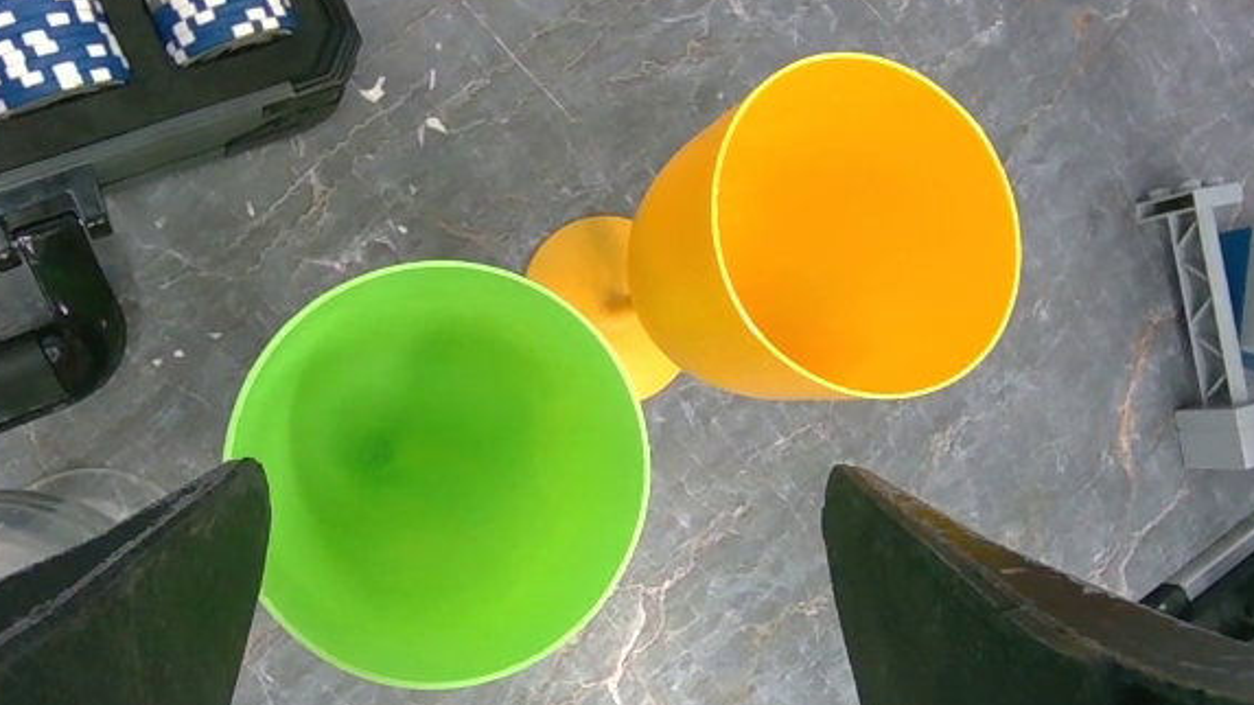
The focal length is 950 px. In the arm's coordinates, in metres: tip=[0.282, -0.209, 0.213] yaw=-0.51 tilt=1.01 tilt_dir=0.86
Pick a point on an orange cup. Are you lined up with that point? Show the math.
Orange cup: pixel (808, 272)
Going straight down, the gripper lands at: (400, 480)
Error right in the image ≈ 0.115 m
Error up in the image ≈ 0.062 m
Image right, in the arm's axes = (cos(yaw), sin(yaw)) = (cos(-0.51), sin(-0.51)) = (0.873, -0.488)
Image up, in the arm's axes = (-sin(yaw), cos(yaw)) = (0.488, 0.873)
Move = error right × image right + error up × image up = 0.115 × (0.873, -0.488) + 0.062 × (0.488, 0.873) = (0.131, -0.002) m
Goal = tip + move = (0.282, -0.209) + (0.131, -0.002) = (0.413, -0.211) m
Distance to move = √(0.131² + (-0.002)²) = 0.131 m
Lined up (within 0.02 m)? 0.131 ≥ 0.02, so no
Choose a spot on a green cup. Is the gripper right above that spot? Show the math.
Green cup: pixel (434, 419)
Going straight down, the gripper lands at: (400, 480)
Error right in the image ≈ 0.008 m
Error up in the image ≈ 0.020 m
Image right, in the arm's axes = (cos(yaw), sin(yaw)) = (cos(-0.51), sin(-0.51)) = (0.873, -0.488)
Image up, in the arm's axes = (-sin(yaw), cos(yaw)) = (0.488, 0.873)
Move = error right × image right + error up × image up = 0.008 × (0.873, -0.488) + 0.020 × (0.488, 0.873) = (0.017, 0.014) m
Goal = tip + move = (0.282, -0.209) + (0.017, 0.014) = (0.299, -0.195) m
Distance to move = √(0.017² + 0.014²) = 0.022 m
Lined up (within 0.02 m)? 0.022 ≥ 0.02, so no
